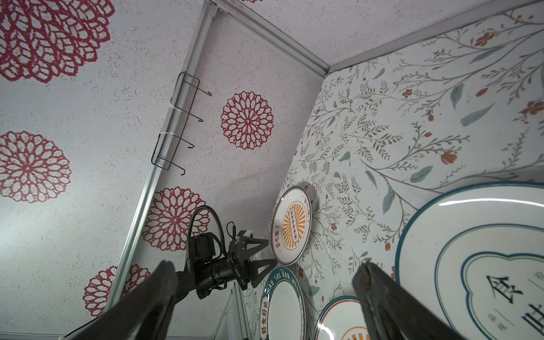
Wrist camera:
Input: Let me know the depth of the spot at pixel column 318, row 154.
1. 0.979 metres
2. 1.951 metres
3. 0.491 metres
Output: 3
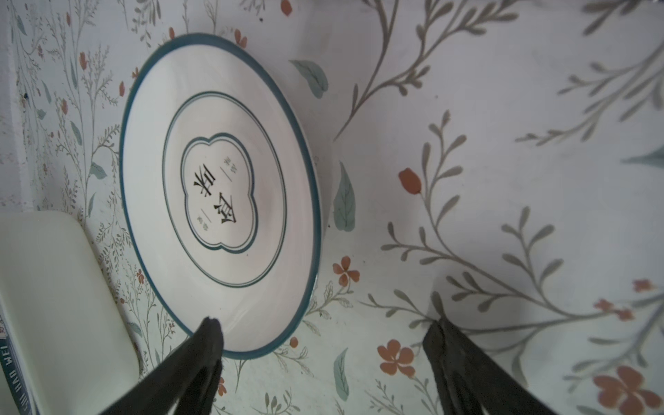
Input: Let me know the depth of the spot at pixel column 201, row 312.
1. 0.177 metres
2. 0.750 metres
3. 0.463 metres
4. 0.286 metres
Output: 1
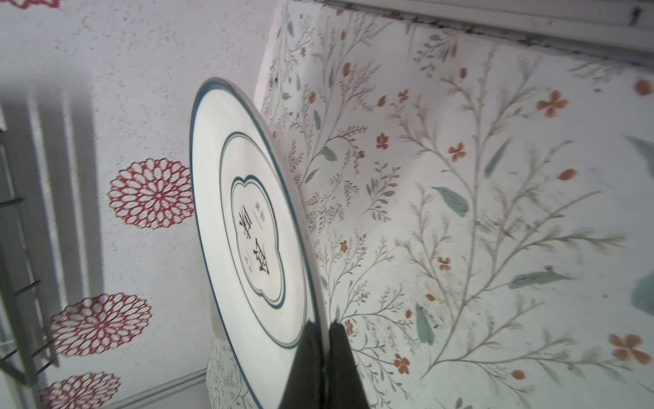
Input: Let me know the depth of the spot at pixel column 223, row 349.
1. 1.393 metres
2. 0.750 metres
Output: 2
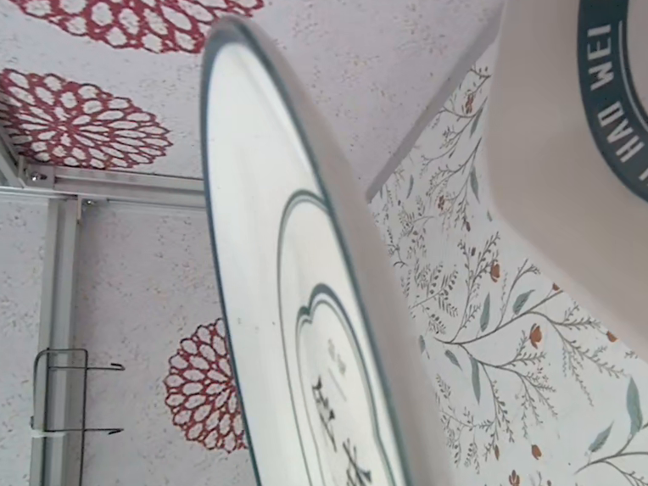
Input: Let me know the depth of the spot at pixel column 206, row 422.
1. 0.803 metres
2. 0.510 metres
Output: 1
